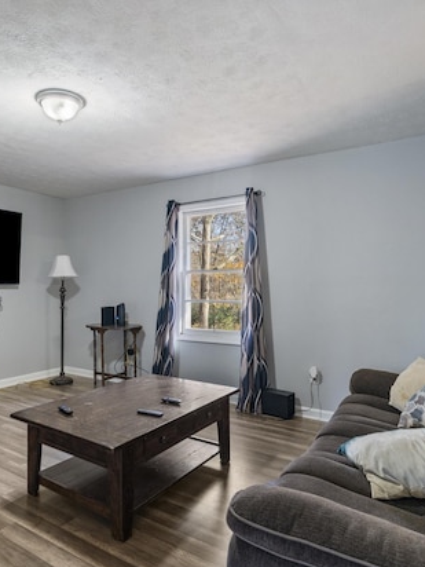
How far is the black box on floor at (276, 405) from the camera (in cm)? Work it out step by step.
Edges: (261, 403), (295, 403)
Real span ~ 30.6 cm
Span in pixels = 295 - 261 = 34 px
Focal length ~ 400 px
Depth = focal length * real span / span in pixels = 400 * 30.6 / 34 = 360.0 cm
